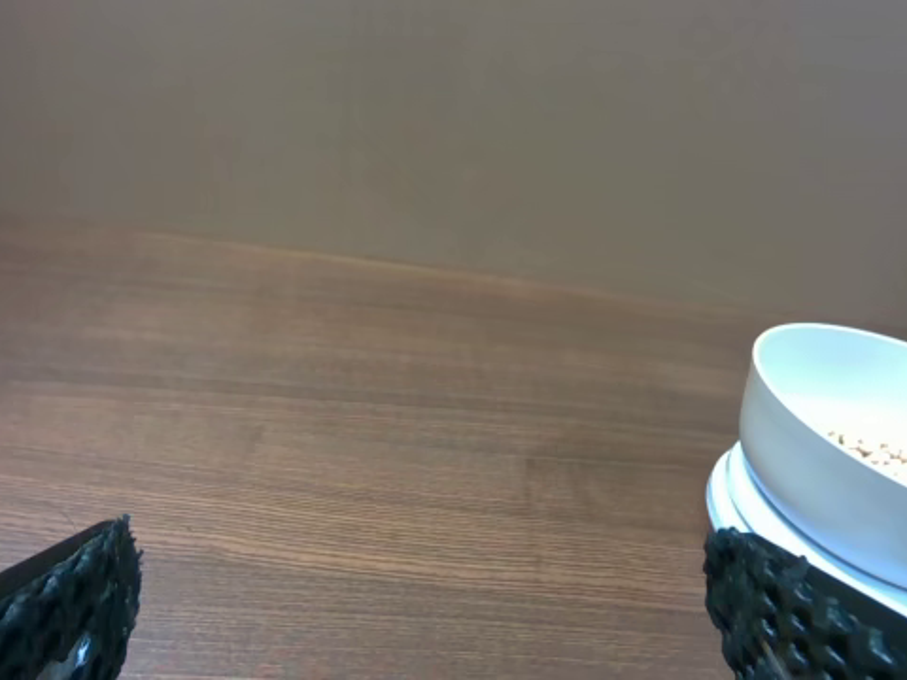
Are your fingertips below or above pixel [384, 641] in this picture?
above
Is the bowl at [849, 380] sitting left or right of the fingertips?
right
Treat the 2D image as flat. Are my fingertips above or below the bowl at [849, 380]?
below
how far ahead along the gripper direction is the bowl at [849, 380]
25.4 cm
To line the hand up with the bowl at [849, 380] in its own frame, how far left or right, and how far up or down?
right by 25.2 cm / down by 11.3 cm
